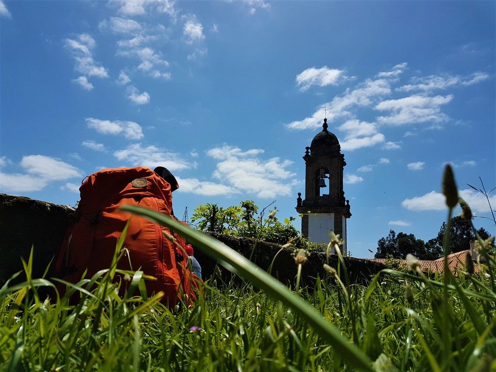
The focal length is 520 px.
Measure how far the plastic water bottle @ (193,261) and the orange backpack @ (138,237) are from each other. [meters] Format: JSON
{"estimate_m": 0.31}

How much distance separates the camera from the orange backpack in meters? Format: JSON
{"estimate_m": 1.97}

